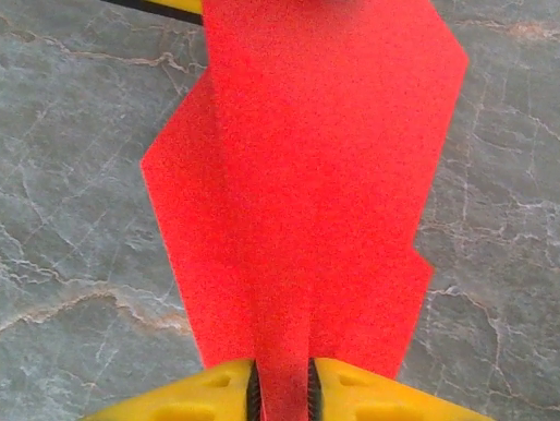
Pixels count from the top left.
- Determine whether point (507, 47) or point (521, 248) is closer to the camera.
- Point (521, 248).
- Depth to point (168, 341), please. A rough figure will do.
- Approx. 123 mm.
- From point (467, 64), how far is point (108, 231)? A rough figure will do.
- Approx. 150 mm.
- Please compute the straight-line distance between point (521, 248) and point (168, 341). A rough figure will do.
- Approx. 115 mm.
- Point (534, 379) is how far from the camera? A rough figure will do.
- Approx. 120 mm.
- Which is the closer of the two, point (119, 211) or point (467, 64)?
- Point (119, 211).
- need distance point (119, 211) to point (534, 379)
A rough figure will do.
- Approx. 137 mm.
